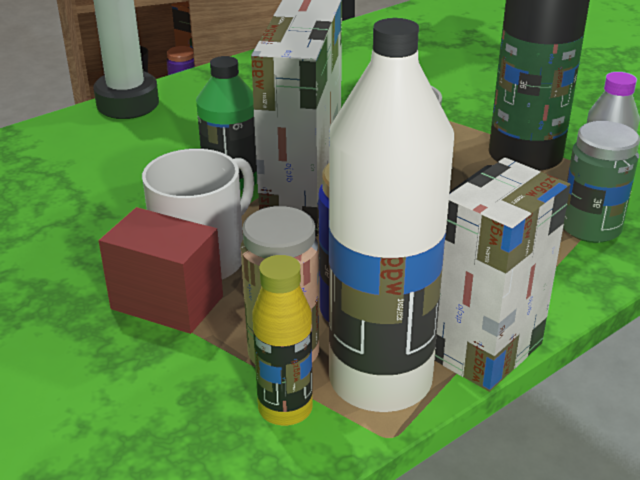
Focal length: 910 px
From where the camera sits, does the surface at column 454, row 289 lie nearer than the jar @ column 600, row 180? (Y/N)
Answer:
Y
What distance separates the bottle @ column 282, row 343 from the camera?
Answer:
68.1 cm
Tell me if the box @ column 498, row 270 is beyond 90 cm from the camera. (Y/N)
Answer:
N
Distance of the surface at column 345, row 373 from the lens?
Answer:
73.6 cm
Relative to the surface at column 479, row 217, how far back does the surface at column 192, row 18 sit?
Answer:
145.3 cm
